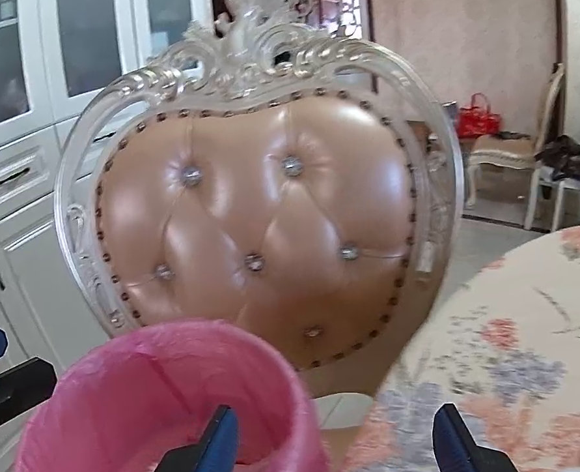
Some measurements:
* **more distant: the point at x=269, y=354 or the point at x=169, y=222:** point at x=169, y=222
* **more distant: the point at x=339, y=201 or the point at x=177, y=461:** point at x=339, y=201
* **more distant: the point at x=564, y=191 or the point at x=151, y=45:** point at x=564, y=191
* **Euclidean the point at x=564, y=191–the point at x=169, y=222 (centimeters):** 229.4
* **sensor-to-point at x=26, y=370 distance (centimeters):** 13.3
